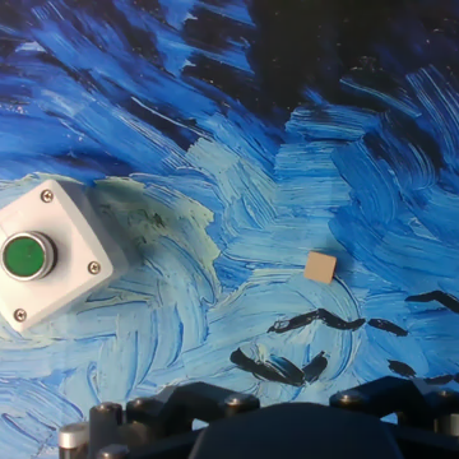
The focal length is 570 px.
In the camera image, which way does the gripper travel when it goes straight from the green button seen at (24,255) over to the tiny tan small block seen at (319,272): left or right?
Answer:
right
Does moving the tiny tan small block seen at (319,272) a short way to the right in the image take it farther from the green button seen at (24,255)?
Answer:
yes
